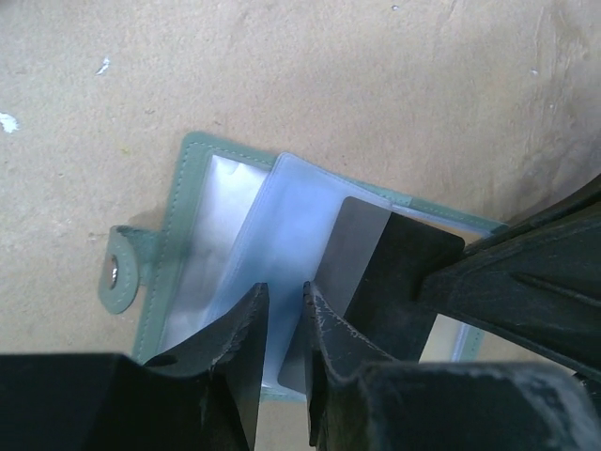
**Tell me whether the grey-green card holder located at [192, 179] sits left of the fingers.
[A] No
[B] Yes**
B

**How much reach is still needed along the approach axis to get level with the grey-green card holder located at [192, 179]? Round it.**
1 in

